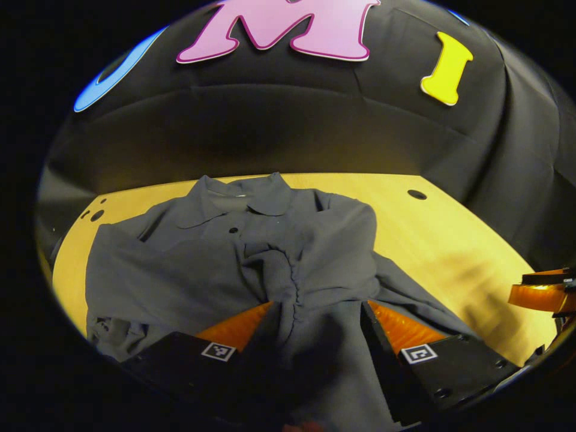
Query: Tell me the distance between the spot at (430, 285) and the spot at (168, 208). Answer in centimetres. Digits only.
Result: 48.0
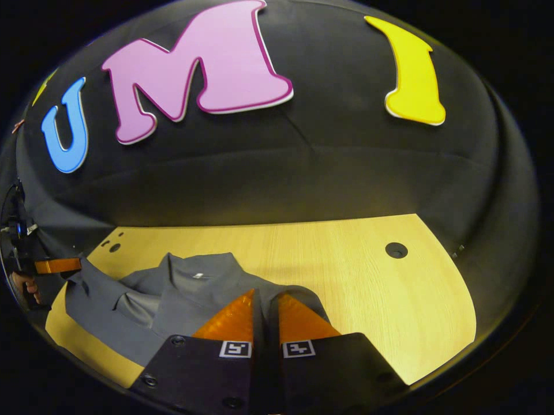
Query: Tell me the distance between the spot at (220, 120) and the spot at (276, 167). Answer in centimetres. Digits only.
Result: 14.6
